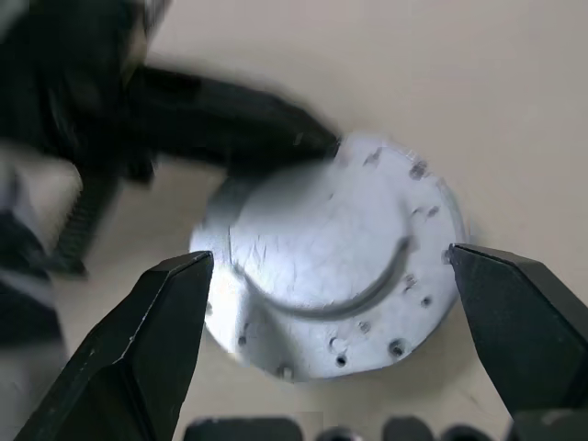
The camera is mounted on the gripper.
- the lid at (322, 266) depth (from camera): 118 mm
- point (442, 318) depth (from camera): 108 mm
- point (252, 327) depth (from camera): 118 mm
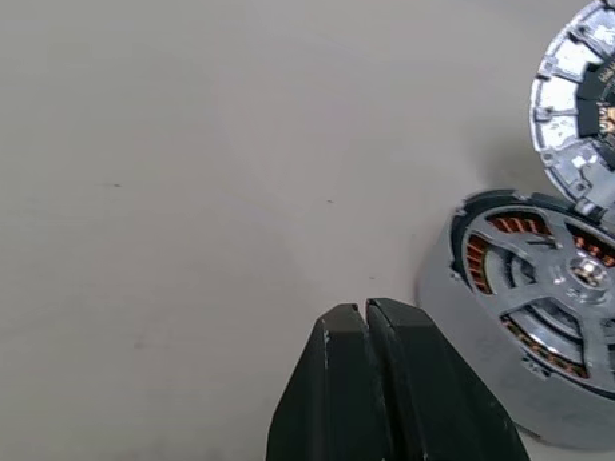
- point (365, 432) depth (from camera): 62 mm
- the motor housing at (572, 324) depth (from camera): 158 mm
- point (174, 344) depth (from camera): 140 mm
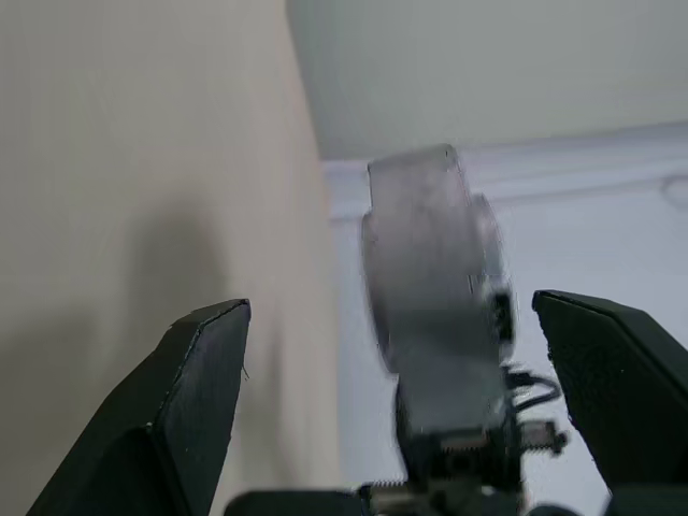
- point (210, 468) depth (from camera): 75 mm
- point (627, 364) depth (from camera): 70 mm
- point (206, 439) depth (from camera): 74 mm
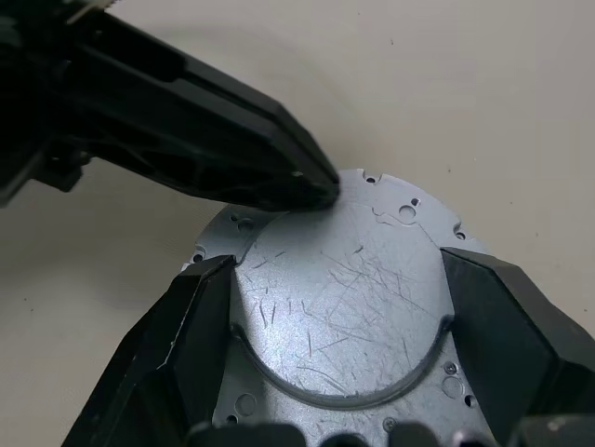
- the motor housing at (371, 233) depth (from camera): 103 mm
- point (296, 370) depth (from camera): 88 mm
- point (421, 366) depth (from camera): 87 mm
